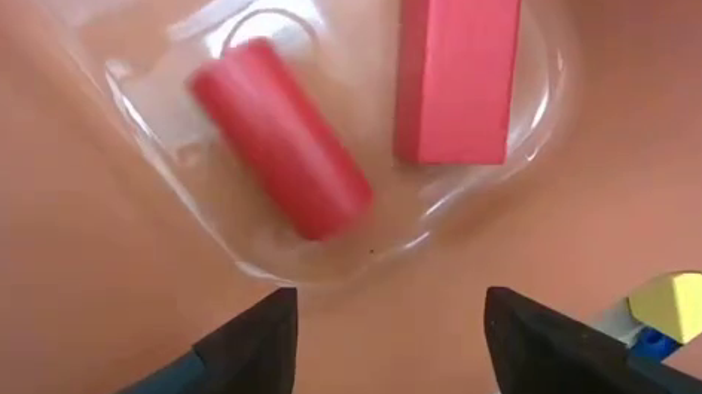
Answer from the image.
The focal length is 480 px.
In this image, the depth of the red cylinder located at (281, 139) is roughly 0.14 m.
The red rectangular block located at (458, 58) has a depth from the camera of 0.15 m.
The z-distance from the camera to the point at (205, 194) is 0.17 m.
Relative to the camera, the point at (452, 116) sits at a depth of 0.15 m.
